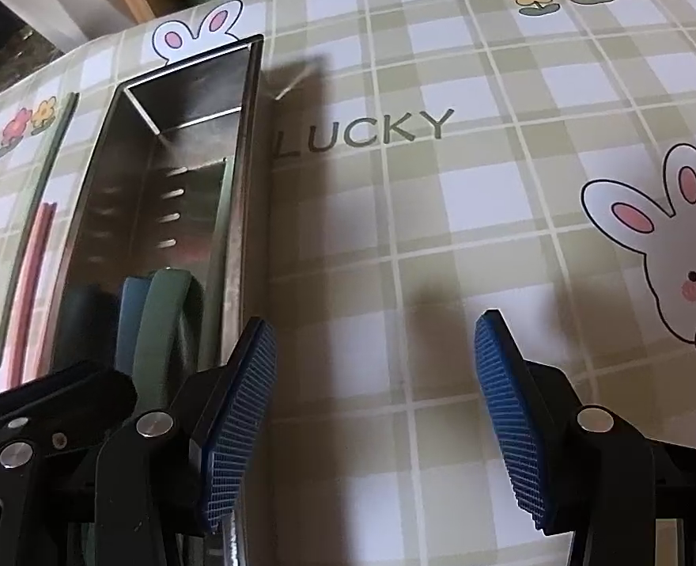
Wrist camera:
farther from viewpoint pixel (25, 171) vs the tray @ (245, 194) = pixel (25, 171)
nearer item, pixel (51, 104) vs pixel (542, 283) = pixel (542, 283)
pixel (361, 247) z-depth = 205 mm
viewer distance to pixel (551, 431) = 78 mm
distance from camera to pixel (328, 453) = 170 mm
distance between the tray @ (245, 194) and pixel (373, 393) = 89 mm
